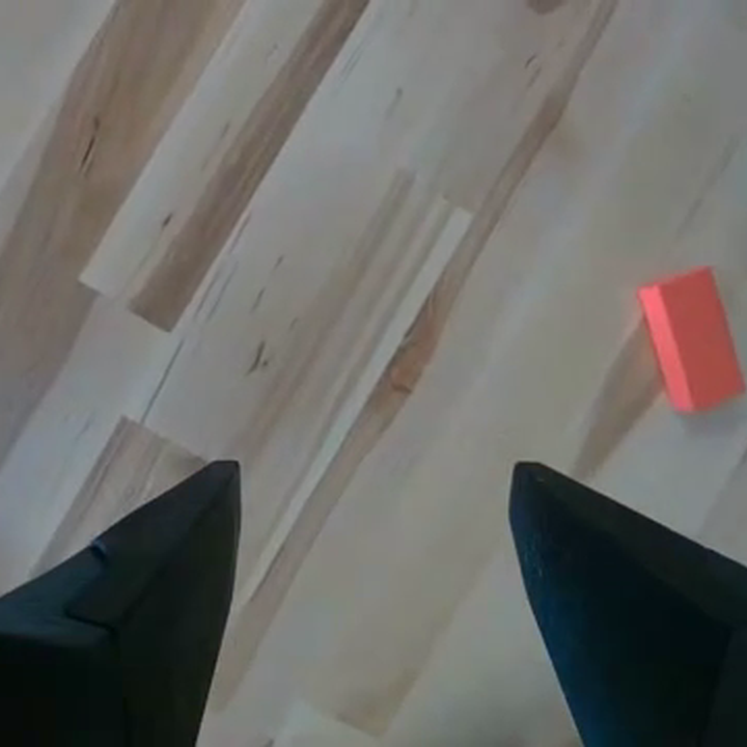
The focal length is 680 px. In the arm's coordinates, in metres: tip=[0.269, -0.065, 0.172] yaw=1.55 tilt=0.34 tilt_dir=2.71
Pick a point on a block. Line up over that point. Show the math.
Block: pixel (679, 299)
Spot straight below the gripper: (291, 408)
Error right in the image ≈ 0.175 m
Error up in the image ≈ 0.048 m
Image right, in the arm's axes = (cos(yaw), sin(yaw)) = (cos(1.55), sin(1.55)) = (0.021, 1.000)
Image up, in the arm's axes = (-sin(yaw), cos(yaw)) = (-1.000, 0.021)
Move = error right × image right + error up × image up = 0.175 × (0.021, 1.000) + 0.048 × (-1.000, 0.021) = (-0.044, 0.176) m
New position = tip + move = (0.269, -0.065) + (-0.044, 0.176) = (0.225, 0.111) m
Distance to move = √((-0.044)² + 0.176²) = 0.181 m
Lined up already (within 0.02 m)? 0.181 ≥ 0.02, so no
